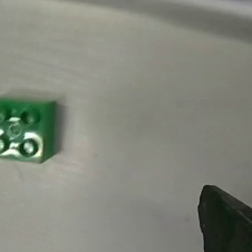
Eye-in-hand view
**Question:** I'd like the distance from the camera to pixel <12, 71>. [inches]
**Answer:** Depth: 9.4 inches.

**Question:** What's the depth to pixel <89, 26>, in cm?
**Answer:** It's 22.9 centimeters away.

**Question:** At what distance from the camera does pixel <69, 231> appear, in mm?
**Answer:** Looks like 247 millimeters.

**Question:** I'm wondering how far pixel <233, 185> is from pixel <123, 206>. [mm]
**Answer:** It's about 60 millimeters.

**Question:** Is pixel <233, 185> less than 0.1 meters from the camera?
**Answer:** no

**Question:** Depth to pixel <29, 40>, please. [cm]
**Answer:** Roughly 23.4 centimeters from the viewpoint.

